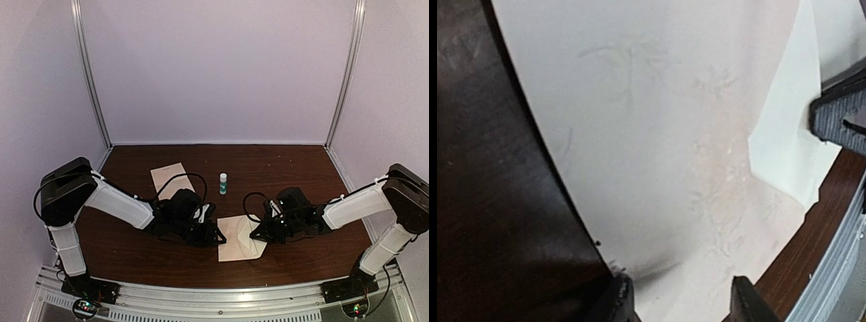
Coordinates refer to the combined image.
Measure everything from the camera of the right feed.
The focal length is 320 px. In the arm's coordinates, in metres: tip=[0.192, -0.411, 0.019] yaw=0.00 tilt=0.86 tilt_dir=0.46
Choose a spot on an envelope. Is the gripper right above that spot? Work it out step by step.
Envelope: pixel (650, 93)
Where the gripper would land: (651, 274)
Offset right in the picture ≈ -0.002 m
Offset up in the picture ≈ 0.061 m
Picture right, in the arm's axes = (cos(yaw), sin(yaw)) = (cos(0.00), sin(0.00)) = (1.000, 0.000)
Picture up, in the arm's axes = (-sin(yaw), cos(yaw)) = (0.000, 1.000)
Move = offset right × picture right + offset up × picture up = -0.002 × (1.000, 0.000) + 0.061 × (0.000, 1.000) = (-0.002, 0.061) m
Target = tip + move = (0.192, -0.411) + (-0.002, 0.061) = (0.190, -0.350) m
Length of the move = √((-0.002)² + 0.061²) = 0.061 m
Lined up (within 0.02 m)? 0.061 ≥ 0.02, so no
